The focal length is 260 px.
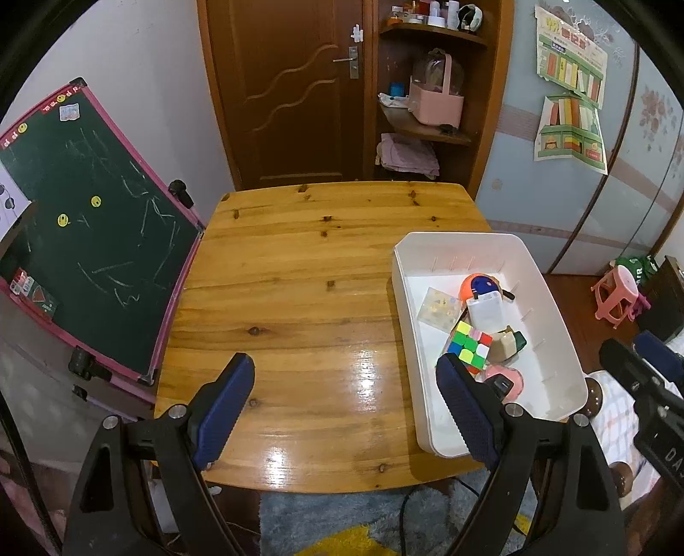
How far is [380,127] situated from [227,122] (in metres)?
0.888

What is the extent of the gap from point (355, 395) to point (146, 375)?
0.485 m

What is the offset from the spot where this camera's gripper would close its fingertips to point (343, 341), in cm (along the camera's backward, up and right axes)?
(-24.8, -4.6, 0.1)

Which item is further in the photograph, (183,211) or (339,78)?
(339,78)

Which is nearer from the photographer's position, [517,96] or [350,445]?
[350,445]

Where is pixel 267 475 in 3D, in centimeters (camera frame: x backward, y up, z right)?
(-26.1, -23.9, -9.5)

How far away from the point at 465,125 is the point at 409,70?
0.528 meters

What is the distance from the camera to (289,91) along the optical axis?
1.099 m

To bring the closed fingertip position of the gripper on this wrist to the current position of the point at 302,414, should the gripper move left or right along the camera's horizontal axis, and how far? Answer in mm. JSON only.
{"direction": "left", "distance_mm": 52}

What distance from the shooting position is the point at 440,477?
252 millimetres

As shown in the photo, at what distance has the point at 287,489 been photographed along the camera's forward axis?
0.250 meters

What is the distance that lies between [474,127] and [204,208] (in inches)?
51.30

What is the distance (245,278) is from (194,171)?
1.000m

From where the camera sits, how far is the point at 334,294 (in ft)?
1.410

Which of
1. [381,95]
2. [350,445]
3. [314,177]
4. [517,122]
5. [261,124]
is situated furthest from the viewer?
[314,177]

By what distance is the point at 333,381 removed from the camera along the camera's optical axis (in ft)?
1.119

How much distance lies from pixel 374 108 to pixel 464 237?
1172mm

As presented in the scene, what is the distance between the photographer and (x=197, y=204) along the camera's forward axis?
113.5 centimetres

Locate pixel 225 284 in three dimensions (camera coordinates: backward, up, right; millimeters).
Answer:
(-446, 3, -212)

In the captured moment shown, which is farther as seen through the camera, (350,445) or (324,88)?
(324,88)

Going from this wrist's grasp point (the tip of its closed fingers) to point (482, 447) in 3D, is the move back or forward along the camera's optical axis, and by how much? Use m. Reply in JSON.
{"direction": "back", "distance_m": 0.066}

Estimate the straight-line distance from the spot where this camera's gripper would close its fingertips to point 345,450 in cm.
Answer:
22.9

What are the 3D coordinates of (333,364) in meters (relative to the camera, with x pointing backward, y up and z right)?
(-0.357, -0.109, -0.012)

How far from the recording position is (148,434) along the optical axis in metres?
0.057

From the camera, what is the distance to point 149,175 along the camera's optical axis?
0.537 metres

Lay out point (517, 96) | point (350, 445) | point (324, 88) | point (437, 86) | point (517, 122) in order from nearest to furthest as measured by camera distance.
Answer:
point (350, 445), point (517, 96), point (517, 122), point (437, 86), point (324, 88)

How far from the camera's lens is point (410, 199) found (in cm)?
59.3
